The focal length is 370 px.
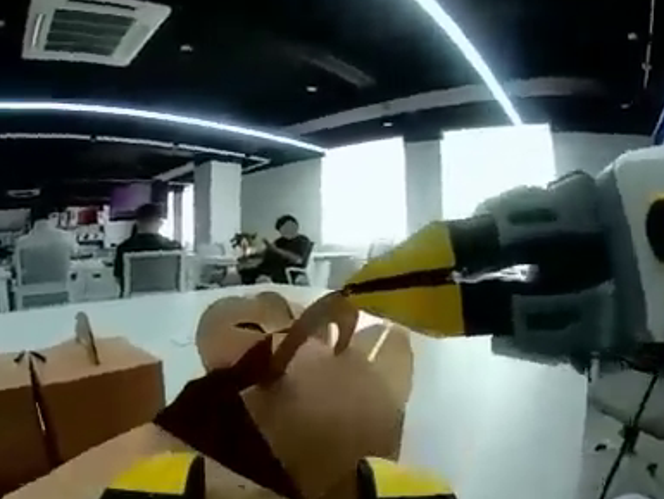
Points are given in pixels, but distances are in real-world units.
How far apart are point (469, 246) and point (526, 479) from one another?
212 mm

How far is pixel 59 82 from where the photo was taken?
2438 mm

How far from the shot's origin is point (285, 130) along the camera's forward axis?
4958mm

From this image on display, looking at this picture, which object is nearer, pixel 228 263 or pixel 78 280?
pixel 78 280

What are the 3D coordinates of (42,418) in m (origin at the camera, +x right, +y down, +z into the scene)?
(-0.192, 0.110, 0.167)

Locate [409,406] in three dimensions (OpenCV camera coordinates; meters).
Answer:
(0.088, 0.164, 0.358)

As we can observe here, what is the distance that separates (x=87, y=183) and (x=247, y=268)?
334.4 centimetres

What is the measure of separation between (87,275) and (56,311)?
201.3 cm

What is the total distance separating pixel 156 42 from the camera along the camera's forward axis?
93.38 inches

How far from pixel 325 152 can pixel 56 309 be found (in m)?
5.005

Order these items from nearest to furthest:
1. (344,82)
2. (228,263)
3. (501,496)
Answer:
(501,496) → (344,82) → (228,263)

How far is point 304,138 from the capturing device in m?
5.157

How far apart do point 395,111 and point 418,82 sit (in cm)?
61.4

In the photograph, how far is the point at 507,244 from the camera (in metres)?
0.142

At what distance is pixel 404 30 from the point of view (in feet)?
8.661

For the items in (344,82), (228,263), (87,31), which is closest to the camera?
(87,31)

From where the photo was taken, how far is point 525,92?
3228mm

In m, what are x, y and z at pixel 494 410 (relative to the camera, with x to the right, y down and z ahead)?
(0.183, 0.165, 0.340)

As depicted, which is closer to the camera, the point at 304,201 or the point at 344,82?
the point at 344,82

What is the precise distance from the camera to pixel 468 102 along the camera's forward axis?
149.98 inches

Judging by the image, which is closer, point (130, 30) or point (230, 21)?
point (130, 30)

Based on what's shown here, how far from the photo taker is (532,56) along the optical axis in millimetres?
2698

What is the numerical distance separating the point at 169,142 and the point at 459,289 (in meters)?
5.282
